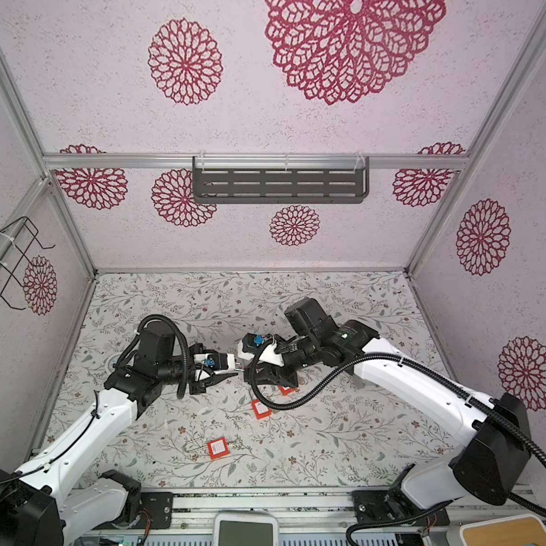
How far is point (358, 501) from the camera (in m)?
0.765
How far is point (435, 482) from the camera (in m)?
0.569
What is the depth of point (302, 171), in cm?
96.2
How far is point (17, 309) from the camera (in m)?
0.752
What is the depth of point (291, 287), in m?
1.192
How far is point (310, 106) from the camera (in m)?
0.853
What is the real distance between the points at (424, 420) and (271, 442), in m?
0.411
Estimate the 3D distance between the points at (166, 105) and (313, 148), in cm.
40.6
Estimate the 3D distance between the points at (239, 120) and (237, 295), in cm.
53.4
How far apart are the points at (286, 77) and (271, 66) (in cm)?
4.5
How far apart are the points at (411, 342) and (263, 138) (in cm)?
74.6
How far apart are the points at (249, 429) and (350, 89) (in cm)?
88.2
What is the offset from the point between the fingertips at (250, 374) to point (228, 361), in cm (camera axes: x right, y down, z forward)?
-4.4, -4.8, -10.7
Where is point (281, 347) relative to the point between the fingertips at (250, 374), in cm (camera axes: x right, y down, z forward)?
5.6, -7.3, -9.8
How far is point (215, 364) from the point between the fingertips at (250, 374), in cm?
14.7
